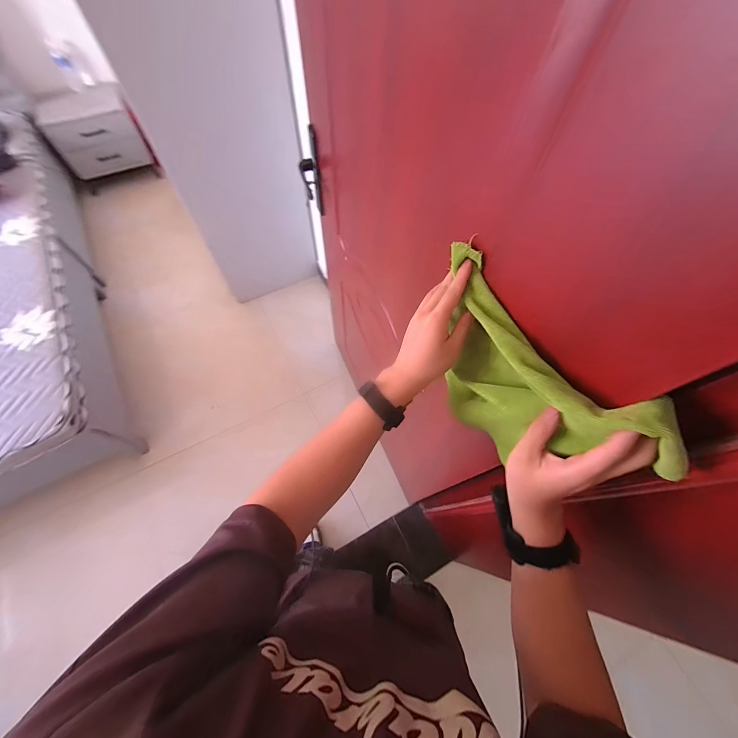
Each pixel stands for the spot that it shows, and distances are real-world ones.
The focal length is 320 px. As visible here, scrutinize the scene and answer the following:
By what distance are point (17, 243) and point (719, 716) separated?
132.68 inches

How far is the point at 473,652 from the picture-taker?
3.818 feet

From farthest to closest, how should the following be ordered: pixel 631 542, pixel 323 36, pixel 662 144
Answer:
1. pixel 323 36
2. pixel 631 542
3. pixel 662 144

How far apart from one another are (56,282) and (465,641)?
7.234 feet

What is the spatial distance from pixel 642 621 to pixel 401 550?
99.5 cm

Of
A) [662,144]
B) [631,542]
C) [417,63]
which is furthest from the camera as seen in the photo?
[631,542]

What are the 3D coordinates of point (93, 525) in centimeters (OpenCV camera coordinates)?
(-132.9, 75.3, 153.7)

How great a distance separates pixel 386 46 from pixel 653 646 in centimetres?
213.5

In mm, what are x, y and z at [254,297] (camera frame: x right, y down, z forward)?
(-665, -413, 1848)

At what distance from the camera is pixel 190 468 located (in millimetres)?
1647

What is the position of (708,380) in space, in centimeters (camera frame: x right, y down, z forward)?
(26.7, 0.9, 25.0)

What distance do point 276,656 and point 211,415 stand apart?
5.157ft

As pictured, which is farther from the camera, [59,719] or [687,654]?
[687,654]

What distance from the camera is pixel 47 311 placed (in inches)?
50.58

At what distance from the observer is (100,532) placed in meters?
1.575

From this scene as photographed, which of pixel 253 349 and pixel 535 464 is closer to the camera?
pixel 535 464

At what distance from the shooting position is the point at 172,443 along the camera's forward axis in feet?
5.105

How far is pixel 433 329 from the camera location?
37.0 cm

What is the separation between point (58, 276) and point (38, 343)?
1.269 ft

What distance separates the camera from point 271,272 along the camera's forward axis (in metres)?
1.832

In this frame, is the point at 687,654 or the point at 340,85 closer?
the point at 340,85

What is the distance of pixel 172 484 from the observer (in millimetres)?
1633

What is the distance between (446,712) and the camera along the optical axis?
0.270 metres
